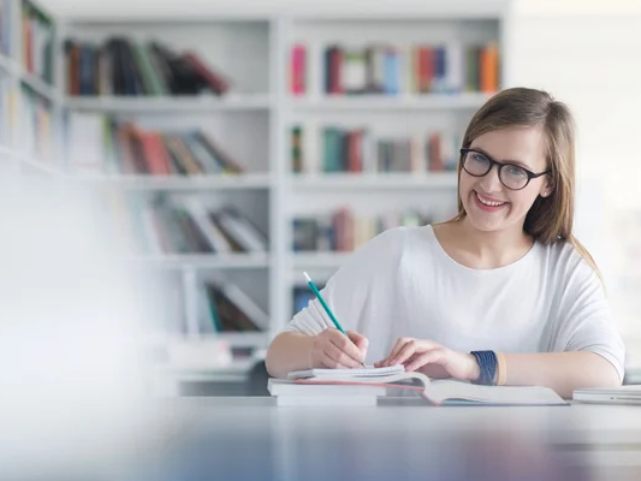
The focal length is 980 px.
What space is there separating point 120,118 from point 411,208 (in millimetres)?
1557

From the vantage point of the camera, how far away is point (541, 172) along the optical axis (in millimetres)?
1627

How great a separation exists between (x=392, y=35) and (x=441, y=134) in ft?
1.97

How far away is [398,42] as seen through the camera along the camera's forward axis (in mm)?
5022

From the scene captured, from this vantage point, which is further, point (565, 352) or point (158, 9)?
point (158, 9)

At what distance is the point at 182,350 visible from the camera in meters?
3.82

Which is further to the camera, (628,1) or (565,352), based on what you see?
(628,1)

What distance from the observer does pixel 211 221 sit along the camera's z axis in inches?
191

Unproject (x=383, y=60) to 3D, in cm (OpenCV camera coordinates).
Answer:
(31, -89, 484)

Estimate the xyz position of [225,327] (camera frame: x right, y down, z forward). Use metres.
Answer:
(-0.47, 0.43, 4.84)

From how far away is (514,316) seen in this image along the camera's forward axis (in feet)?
5.51

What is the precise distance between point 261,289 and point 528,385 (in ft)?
11.8

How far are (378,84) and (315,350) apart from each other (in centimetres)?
353

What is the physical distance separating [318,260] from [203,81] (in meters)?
1.06

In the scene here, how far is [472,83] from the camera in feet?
15.9

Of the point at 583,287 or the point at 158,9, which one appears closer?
the point at 583,287

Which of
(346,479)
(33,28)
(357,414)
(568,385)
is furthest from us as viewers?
(33,28)

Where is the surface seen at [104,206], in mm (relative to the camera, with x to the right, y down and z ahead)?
(-1063, -168, 4825)

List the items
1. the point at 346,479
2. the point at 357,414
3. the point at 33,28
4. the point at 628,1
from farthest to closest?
the point at 628,1 > the point at 33,28 > the point at 357,414 > the point at 346,479

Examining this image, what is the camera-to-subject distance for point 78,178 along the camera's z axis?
483cm

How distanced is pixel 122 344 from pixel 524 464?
1.36 ft

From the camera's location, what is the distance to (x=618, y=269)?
916 cm

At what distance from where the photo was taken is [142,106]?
489cm
